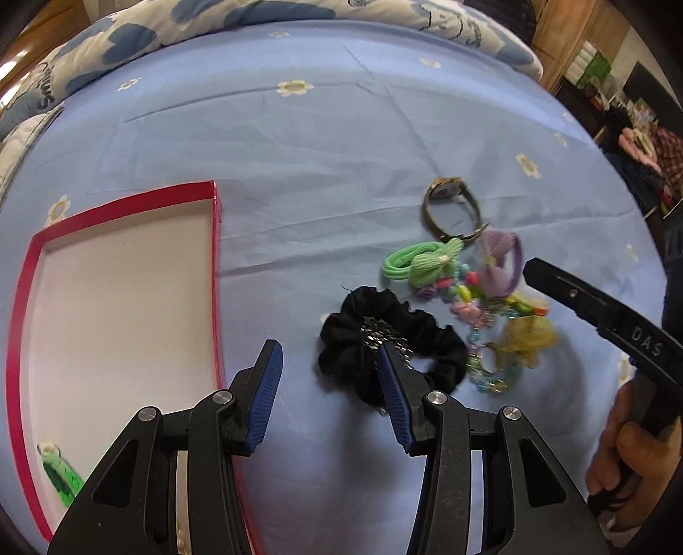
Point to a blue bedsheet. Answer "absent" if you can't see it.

(299, 150)

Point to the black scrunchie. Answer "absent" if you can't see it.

(417, 326)

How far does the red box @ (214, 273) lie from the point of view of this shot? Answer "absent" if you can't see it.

0.135 metres

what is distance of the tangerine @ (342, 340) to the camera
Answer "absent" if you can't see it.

absent

